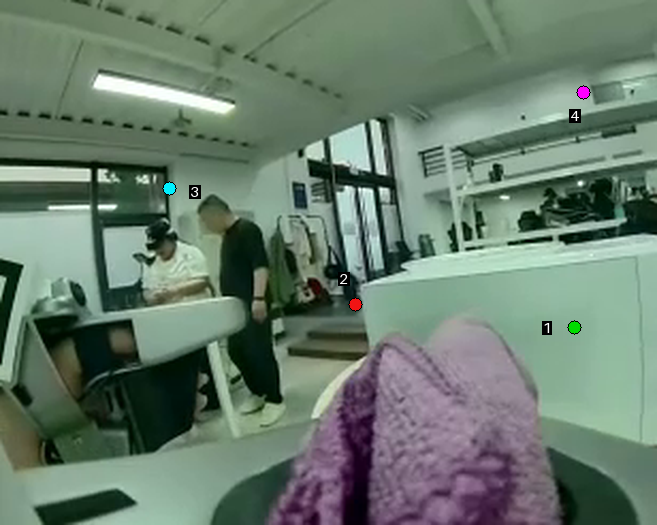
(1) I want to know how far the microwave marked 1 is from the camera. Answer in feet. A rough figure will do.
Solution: 1
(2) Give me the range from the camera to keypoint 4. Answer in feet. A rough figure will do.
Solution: 17
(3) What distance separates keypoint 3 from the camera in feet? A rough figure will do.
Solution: 14
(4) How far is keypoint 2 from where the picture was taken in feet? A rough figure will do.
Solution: 17
